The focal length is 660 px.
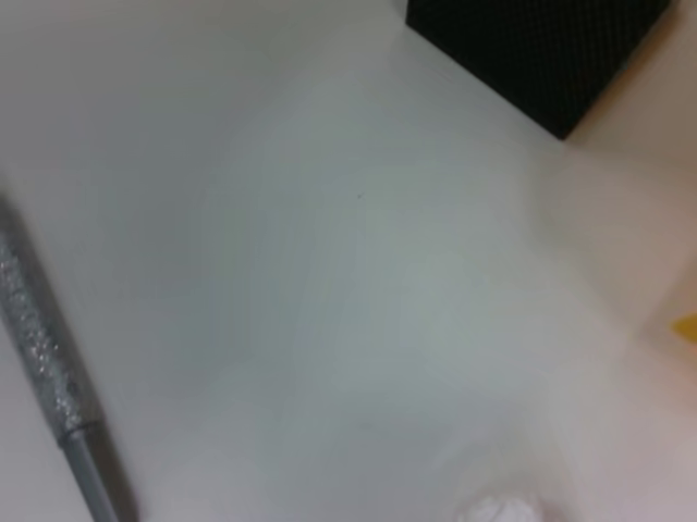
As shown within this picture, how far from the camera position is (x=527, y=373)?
0.210 m

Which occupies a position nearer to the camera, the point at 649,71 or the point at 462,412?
the point at 462,412

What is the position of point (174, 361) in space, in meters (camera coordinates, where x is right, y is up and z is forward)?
(-0.057, -0.031, 0.210)

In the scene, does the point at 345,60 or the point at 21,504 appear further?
the point at 345,60

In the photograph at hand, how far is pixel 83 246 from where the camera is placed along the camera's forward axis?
0.219 metres

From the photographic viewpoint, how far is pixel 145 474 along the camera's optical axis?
20.2 centimetres

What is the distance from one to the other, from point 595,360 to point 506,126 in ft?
0.275

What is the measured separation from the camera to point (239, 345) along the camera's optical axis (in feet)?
0.693

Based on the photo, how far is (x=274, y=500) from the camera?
201 mm

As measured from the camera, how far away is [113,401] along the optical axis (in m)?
0.207

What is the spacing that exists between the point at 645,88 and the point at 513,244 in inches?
2.94

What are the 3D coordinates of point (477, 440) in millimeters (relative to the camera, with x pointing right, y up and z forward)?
(38, -55, 205)

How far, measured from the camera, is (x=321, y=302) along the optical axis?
21.4cm

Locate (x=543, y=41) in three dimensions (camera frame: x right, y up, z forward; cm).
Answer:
(5.5, 6.5, 19.6)

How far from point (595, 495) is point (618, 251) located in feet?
0.254

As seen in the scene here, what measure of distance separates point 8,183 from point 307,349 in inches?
4.56

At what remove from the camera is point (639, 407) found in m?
0.208

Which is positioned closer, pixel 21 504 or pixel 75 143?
pixel 21 504

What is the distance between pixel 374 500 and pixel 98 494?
3.18 inches

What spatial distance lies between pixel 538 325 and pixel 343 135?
0.092 m

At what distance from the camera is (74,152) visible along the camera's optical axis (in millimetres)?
227
